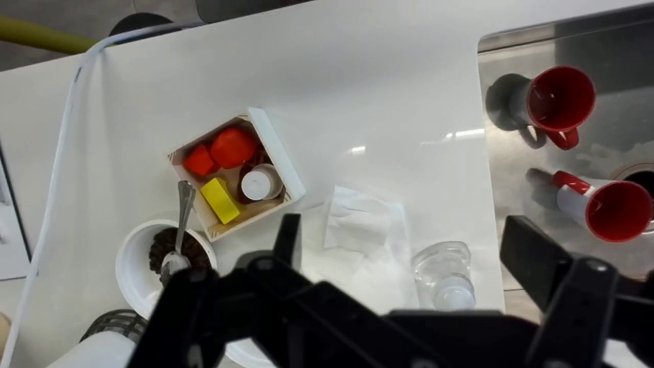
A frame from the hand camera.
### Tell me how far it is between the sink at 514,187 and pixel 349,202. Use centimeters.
I get 33.3 centimeters.

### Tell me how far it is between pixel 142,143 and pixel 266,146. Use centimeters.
I get 22.3 centimeters.

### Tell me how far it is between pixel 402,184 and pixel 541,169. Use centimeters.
I get 28.6 centimeters.

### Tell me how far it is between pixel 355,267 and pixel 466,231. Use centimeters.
I get 15.7 centimeters.

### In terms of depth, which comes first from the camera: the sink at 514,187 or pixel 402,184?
Going with pixel 402,184.

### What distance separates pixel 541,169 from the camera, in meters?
Roughly 0.630 meters.

